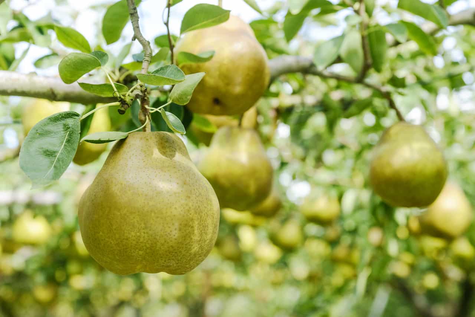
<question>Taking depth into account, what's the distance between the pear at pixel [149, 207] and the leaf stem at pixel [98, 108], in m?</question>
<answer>0.073 metres.</answer>
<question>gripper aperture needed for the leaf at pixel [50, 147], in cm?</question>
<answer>3.2 centimetres.</answer>
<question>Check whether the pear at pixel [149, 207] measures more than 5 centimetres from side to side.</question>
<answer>Yes.</answer>
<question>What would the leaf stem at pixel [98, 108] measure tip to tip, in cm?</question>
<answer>2.9 centimetres.</answer>
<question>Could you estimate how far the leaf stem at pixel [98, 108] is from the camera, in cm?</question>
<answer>42.4 centimetres.</answer>
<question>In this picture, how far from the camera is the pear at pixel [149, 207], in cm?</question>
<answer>41.9 centimetres.</answer>
